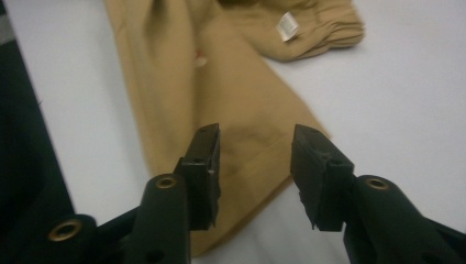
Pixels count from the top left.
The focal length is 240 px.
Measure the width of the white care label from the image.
About 1.6 centimeters.
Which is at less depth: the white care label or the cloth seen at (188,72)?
The cloth.
